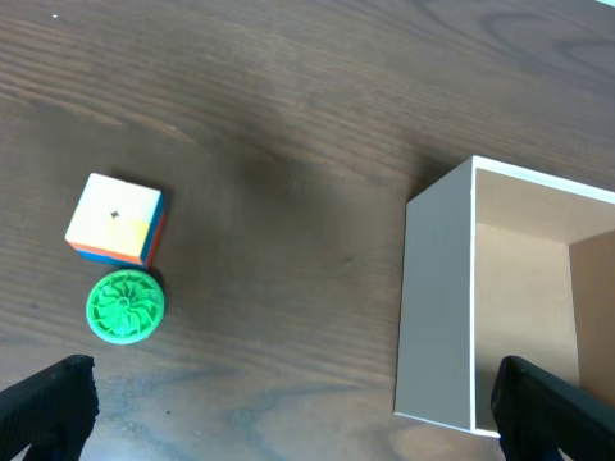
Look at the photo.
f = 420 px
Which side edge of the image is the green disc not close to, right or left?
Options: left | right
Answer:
right
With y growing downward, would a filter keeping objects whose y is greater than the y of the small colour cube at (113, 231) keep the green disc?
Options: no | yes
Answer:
yes
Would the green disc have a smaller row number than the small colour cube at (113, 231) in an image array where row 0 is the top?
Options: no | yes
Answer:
no
